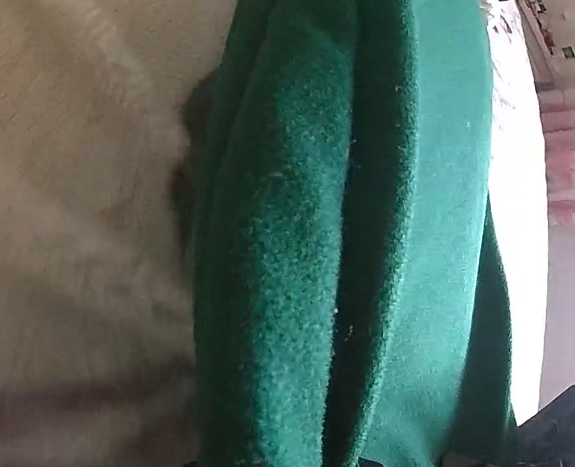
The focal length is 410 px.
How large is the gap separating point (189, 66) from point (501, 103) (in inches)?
22.08

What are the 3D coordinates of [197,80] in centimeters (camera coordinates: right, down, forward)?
(-4.0, -7.2, 17.4)

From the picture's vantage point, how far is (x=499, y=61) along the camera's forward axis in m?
0.623

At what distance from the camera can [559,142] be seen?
1362 mm

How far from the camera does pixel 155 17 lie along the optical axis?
6.57 inches

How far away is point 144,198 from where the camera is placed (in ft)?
0.493

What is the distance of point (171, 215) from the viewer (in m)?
0.156

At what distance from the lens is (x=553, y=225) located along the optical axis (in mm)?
1256

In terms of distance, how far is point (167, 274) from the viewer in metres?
0.150

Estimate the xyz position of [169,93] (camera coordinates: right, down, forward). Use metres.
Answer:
(-0.050, -0.063, 0.165)

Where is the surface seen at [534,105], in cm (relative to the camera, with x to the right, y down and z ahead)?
(54.2, -31.5, 75.7)

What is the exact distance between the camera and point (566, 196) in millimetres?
1273

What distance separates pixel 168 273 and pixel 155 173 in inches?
1.59

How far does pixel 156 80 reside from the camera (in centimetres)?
16.2
